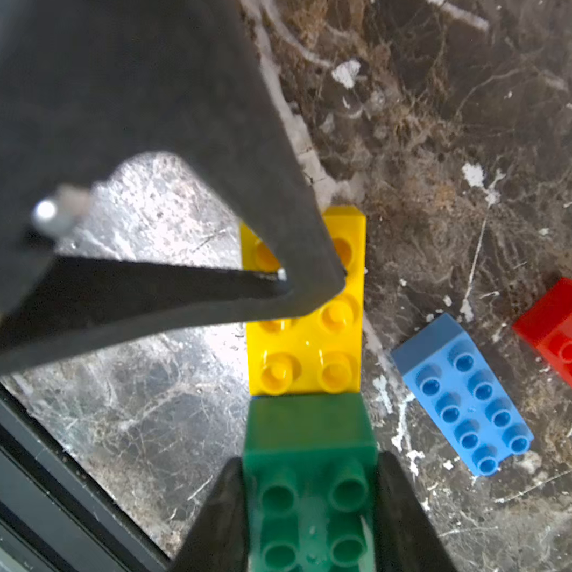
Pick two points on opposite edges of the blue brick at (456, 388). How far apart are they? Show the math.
Physical span ≈ 6.7 cm
Edge pixels: (419, 332), (504, 460)
Span in the image = sqrt((504 - 419)^2 + (460 - 332)^2) = 154 px
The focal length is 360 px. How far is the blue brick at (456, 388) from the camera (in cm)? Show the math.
Distance = focal length * physical span / span in the image = 360 * 6.7 / 154 = 15.7 cm
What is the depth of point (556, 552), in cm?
21.1
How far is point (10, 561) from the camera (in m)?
0.183
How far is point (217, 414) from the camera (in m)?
0.171
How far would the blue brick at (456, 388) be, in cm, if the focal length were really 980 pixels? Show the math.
Distance = focal length * physical span / span in the image = 980 * 6.7 / 154 = 42.6 cm
